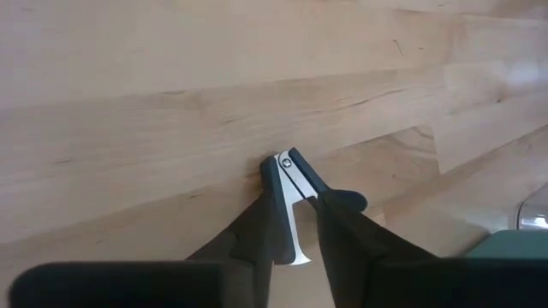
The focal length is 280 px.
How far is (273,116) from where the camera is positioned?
0.159 metres

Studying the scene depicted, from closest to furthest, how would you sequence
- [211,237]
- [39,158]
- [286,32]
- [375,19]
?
[39,158] → [211,237] → [286,32] → [375,19]

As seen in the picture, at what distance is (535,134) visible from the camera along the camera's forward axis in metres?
0.365

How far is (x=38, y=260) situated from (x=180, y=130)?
73 mm

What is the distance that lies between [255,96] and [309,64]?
4.6 cm

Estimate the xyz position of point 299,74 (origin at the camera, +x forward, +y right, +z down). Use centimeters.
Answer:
(17.0, 1.7, -5.0)

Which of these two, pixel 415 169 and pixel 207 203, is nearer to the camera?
pixel 207 203

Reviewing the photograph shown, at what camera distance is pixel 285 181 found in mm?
141

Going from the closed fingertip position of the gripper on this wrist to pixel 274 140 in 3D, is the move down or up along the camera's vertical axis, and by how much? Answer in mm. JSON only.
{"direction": "up", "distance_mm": 27}

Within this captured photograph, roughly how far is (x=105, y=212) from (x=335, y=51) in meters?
0.163

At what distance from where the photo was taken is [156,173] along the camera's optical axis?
12.5 centimetres

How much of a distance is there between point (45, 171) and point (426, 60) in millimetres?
276

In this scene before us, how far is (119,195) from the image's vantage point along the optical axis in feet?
0.385

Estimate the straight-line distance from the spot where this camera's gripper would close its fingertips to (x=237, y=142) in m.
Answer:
0.053

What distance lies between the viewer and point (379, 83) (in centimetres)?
20.9

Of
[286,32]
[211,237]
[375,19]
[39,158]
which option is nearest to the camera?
[39,158]

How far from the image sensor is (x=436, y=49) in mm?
251

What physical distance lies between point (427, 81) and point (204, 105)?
0.202 meters

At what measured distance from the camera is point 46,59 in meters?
0.107

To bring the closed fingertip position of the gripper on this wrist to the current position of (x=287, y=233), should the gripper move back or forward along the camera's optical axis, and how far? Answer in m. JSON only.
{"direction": "forward", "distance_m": 0.025}

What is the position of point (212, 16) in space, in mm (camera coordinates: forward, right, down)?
(142, -31, -72)

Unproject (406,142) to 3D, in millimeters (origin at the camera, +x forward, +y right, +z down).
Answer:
(221, 109, -10)

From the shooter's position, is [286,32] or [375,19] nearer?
[286,32]

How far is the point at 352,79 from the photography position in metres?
0.194

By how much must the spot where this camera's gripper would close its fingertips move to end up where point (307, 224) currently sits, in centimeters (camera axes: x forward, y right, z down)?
(5.3, 1.1, 2.2)

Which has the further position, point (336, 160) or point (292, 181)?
point (336, 160)
